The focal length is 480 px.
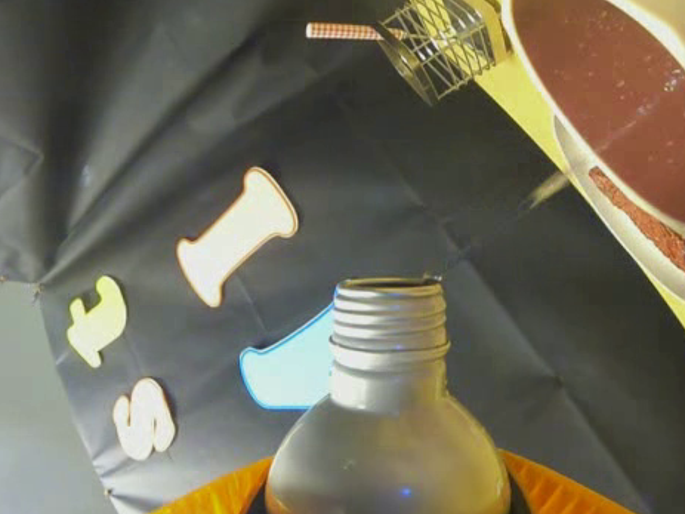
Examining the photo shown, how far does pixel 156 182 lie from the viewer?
1.051 m

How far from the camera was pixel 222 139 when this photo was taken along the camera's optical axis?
0.968 metres

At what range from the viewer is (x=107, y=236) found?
3.762 feet

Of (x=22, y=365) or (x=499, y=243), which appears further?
(x=22, y=365)

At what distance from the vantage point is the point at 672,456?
1.486 feet

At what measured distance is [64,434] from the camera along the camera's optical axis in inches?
47.96

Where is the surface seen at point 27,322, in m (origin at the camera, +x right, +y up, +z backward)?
(-1.026, -0.232, -1.318)

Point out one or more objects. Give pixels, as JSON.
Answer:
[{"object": "clear green-labelled plastic bottle", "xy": [386, 499]}]

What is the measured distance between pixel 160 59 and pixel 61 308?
2.884ft

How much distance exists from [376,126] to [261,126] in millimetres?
265

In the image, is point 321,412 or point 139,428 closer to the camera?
point 321,412

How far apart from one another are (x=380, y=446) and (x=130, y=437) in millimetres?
1115

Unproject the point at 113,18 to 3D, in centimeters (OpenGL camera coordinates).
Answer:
(-41.3, 47.4, -68.3)

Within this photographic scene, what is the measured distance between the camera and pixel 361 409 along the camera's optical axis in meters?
0.105

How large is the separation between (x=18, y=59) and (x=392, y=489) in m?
0.963

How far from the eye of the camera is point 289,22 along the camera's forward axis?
0.807 metres

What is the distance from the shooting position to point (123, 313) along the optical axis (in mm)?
1057

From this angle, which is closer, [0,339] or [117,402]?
[117,402]
